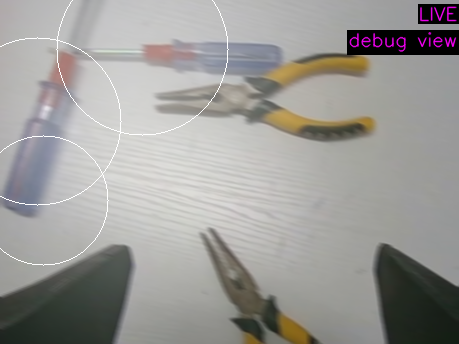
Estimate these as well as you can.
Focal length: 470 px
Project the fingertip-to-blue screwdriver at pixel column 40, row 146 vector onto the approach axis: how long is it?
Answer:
Around 159 millimetres forward.
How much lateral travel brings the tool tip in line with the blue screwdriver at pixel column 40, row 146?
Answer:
Approximately 160 millimetres left.
